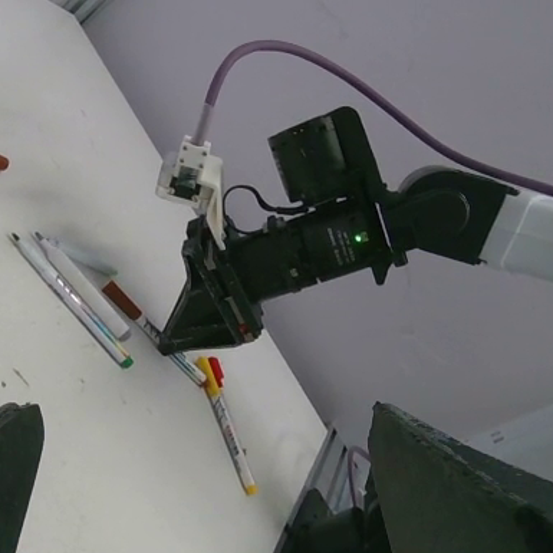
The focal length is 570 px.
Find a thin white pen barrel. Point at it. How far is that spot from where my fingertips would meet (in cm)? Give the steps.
Where the fingertips would meet: pixel (202, 416), depth ≈ 14.9 cm
Thin white pen barrel: pixel (84, 287), depth ≈ 45.5 cm
Ahead = object depth - fingertip depth = 45.5 - 14.9 = 30.6 cm
Right of the fingertips ≈ -9.5 cm
Down from the fingertips ≈ -6.6 cm
Total distance = sqrt(ahead^2 + right^2 + down^2) = sqrt(30.6^2 + (-9.5)^2 + (-6.6)^2) = 32.7 cm
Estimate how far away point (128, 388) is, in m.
0.447
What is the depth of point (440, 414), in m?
0.776
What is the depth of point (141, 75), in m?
0.829
